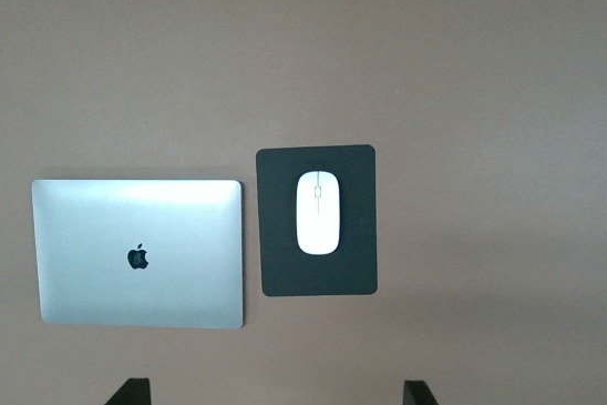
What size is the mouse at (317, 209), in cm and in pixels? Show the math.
Physical span ≈ 11.3 cm
Edge pixels: (317, 171), (317, 254)
Span in the image = 254 - 171 = 83 px
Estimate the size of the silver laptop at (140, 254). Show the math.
Physical span ≈ 30.4 cm
Edge pixels: (37, 254), (242, 254)
Span in the image = 242 - 37 = 205 px
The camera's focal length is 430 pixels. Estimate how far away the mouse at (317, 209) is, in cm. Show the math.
Depth = focal length · physical span / span in the image = 430 · 11.3 / 83 = 58.5 cm
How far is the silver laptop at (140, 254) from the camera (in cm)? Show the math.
Depth = focal length · physical span / span in the image = 430 · 30.4 / 205 = 63.8 cm
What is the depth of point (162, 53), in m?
0.59
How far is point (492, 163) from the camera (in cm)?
58.3
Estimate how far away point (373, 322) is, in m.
0.62
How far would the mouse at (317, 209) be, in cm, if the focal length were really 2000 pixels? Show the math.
Depth = focal length · physical span / span in the image = 2000 · 11.3 / 83 = 272.3 cm
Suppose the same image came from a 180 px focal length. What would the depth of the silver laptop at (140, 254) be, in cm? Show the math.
Depth = focal length · physical span / span in the image = 180 · 30.4 / 205 = 26.7 cm
